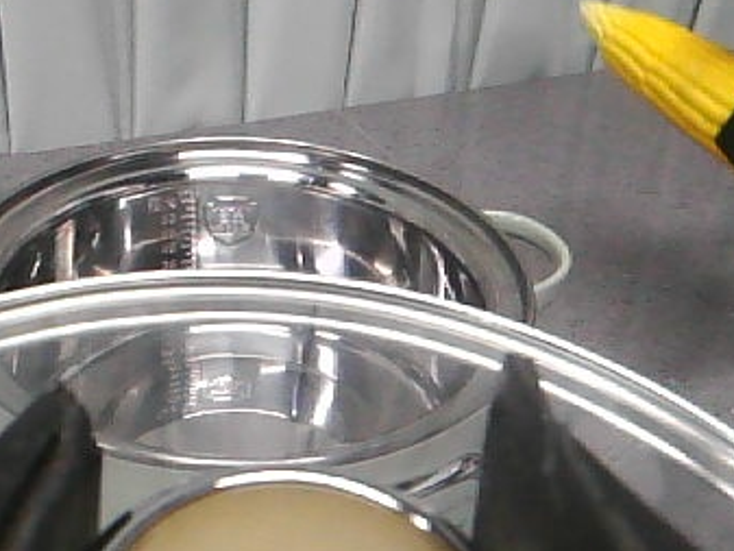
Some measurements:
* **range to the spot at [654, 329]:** 663 mm.
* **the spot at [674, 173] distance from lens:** 848 mm.
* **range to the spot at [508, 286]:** 434 mm.
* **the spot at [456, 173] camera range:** 818 mm.
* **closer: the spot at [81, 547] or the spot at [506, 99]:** The spot at [81, 547].
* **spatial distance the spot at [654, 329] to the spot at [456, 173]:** 218 mm.
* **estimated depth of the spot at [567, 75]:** 1008 mm.
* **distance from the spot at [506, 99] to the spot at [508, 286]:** 542 mm.
